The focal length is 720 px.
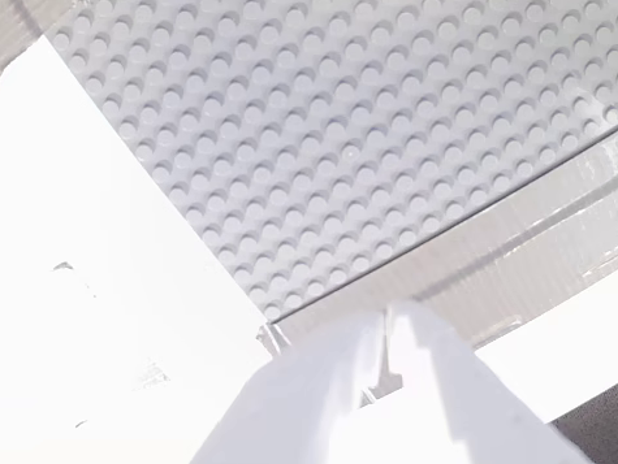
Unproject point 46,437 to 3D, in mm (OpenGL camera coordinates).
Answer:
(-107, -85, -257)

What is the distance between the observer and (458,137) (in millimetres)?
198

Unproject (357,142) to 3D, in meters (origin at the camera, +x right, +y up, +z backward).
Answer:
(0.013, 0.025, -0.198)

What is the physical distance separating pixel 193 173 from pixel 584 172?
11.7 cm

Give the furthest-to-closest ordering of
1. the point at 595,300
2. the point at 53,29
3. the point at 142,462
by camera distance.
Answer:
the point at 142,462
the point at 595,300
the point at 53,29

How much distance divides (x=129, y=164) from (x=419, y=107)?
0.084 m

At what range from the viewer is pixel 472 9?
0.584 ft

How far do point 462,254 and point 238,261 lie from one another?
0.223 feet

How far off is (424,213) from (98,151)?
98 mm

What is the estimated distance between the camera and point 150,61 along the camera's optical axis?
7.29 inches

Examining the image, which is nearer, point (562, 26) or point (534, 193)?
point (562, 26)

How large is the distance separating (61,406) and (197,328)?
7.1 cm

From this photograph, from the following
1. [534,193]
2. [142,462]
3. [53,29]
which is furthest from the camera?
[142,462]

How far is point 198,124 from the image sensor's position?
195 mm

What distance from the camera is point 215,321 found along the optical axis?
0.228 meters

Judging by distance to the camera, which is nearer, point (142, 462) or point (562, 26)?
point (562, 26)

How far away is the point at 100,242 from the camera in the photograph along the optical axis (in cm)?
21.3

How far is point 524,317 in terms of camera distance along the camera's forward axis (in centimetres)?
22.8

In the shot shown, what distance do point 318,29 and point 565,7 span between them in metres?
0.070

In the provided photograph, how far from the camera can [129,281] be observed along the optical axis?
22.0 cm

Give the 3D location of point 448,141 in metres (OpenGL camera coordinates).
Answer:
(0.039, 0.025, -0.198)

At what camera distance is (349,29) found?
0.182m
